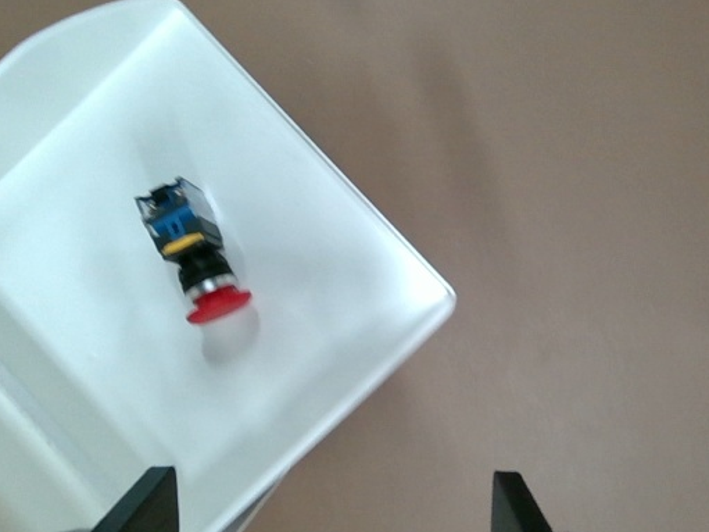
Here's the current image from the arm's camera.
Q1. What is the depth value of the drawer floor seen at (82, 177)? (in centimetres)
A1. 35.1 cm.

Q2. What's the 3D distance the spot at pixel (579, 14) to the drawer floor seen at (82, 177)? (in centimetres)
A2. 40.9 cm.

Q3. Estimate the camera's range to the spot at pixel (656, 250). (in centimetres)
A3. 43.1 cm.

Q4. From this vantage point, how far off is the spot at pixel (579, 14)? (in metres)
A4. 0.453 m.

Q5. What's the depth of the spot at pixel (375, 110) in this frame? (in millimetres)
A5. 470 mm.

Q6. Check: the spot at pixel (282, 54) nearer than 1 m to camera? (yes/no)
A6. Yes.

